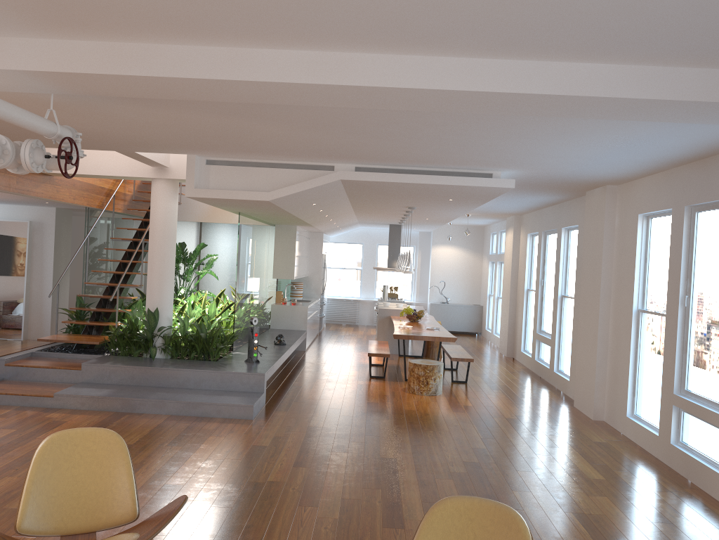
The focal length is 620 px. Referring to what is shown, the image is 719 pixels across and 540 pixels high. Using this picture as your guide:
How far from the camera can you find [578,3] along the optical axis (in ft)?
8.37

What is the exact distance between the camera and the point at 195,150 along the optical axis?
6.18 metres

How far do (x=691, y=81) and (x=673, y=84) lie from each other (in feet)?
0.33

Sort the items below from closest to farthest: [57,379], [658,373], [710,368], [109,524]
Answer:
[109,524], [710,368], [658,373], [57,379]

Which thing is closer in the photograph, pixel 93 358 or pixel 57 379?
pixel 57 379

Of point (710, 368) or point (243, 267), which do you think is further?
point (243, 267)

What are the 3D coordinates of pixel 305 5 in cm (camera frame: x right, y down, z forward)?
(-24, -115, 272)

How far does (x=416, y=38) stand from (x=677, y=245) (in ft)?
12.4

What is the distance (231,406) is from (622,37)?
5.02 meters

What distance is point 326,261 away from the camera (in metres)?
15.2

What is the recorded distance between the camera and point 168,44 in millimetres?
3332

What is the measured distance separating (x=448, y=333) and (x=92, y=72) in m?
6.62

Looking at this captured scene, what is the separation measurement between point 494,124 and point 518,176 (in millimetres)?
2535

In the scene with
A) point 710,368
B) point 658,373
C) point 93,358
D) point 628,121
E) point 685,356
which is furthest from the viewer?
point 93,358

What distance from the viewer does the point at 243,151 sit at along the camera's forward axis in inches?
241

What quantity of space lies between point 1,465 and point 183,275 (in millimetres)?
6384

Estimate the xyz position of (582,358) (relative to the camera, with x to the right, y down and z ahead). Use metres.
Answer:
(2.74, 1.08, 7.64)

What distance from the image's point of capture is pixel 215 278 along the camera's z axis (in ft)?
39.5

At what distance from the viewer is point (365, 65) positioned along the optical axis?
130 inches

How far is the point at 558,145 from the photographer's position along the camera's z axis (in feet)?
16.5

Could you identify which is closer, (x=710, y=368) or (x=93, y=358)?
(x=710, y=368)

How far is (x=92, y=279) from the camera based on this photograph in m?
9.51

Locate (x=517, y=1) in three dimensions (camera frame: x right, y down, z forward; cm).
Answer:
(65, -111, 257)
